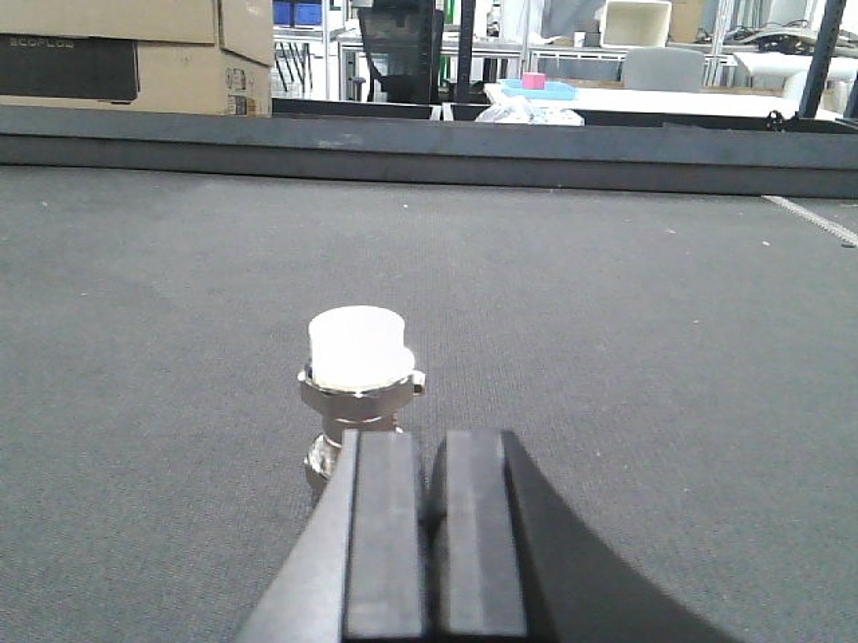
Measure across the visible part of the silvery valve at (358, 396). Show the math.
Actual span ≈ 4.6 cm
Endpoints: (305, 401), (423, 391)
Span in the image = √((423 − 305)² + (401 − 391)²) = 118 px
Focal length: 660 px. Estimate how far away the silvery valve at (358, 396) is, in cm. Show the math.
Depth = focal length × actual span / span in the image = 660 × 4.6 / 118 = 25.7 cm
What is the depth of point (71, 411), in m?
0.380
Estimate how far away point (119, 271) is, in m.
0.576
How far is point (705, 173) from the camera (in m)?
0.875
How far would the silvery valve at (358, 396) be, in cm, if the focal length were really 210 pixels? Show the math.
Depth = focal length × actual span / span in the image = 210 × 4.6 / 118 = 8.2 cm
